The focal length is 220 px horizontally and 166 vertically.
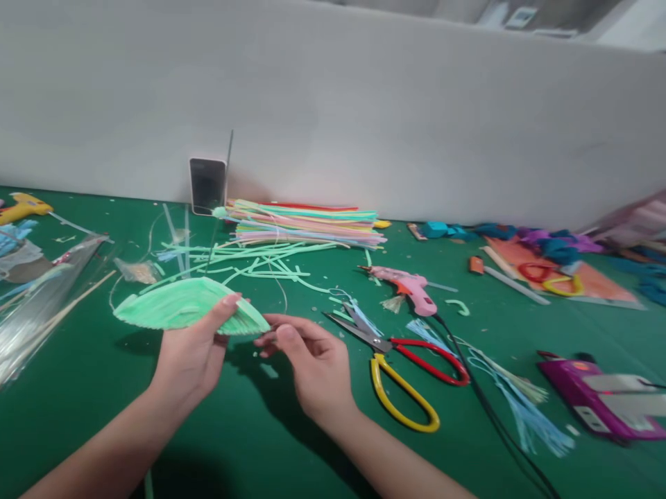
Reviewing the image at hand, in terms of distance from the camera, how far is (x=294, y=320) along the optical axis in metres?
0.228

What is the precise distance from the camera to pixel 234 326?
0.647 ft

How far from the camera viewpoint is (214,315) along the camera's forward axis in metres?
0.181

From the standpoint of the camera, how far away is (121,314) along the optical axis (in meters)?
0.165

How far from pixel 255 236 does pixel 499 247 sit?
0.601 m

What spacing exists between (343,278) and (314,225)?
0.151 m

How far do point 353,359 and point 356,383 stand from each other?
33mm

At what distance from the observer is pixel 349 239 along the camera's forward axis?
1.594 ft

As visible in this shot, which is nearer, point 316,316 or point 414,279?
point 316,316

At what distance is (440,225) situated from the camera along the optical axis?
0.633 meters

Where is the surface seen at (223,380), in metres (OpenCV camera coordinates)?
(-0.129, 0.211, 0.238)

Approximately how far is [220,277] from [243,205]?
0.196 meters

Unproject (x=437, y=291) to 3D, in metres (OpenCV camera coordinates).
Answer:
(0.182, 0.104, 0.483)

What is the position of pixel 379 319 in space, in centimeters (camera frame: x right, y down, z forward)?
(6.8, 14.6, 38.4)

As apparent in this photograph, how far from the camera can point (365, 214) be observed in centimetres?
50.0

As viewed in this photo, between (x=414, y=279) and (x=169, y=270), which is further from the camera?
(x=414, y=279)

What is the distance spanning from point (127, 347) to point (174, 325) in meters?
0.131

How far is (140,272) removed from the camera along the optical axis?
0.276m

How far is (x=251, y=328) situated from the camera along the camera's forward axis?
0.199 m

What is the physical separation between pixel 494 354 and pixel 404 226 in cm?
37.9
